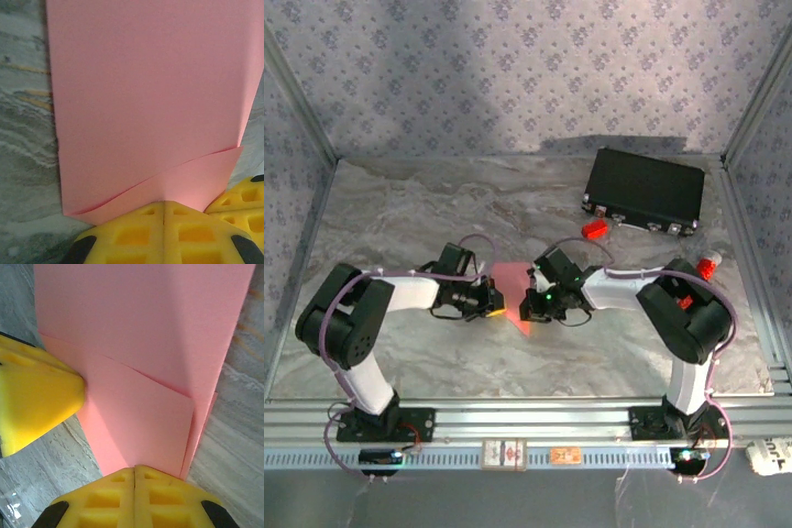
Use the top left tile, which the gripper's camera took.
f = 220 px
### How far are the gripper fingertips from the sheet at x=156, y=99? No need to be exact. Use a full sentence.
Right now, the sheet at x=156, y=99 is 5 cm from the gripper tips.

